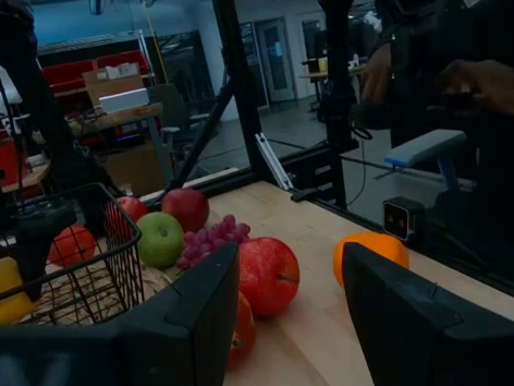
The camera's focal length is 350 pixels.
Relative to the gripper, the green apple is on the left.
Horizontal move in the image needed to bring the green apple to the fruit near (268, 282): right.
